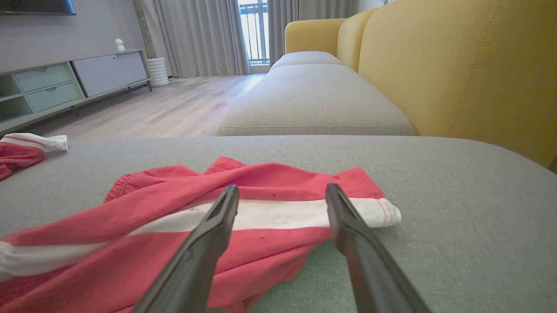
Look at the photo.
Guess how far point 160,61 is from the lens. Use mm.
around 2897 mm
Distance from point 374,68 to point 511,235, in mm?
around 1053 mm
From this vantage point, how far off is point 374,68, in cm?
around 103.7 cm
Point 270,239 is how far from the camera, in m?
around 0.158 m
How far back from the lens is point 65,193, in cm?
around 27.0 cm
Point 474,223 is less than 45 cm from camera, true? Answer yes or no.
yes
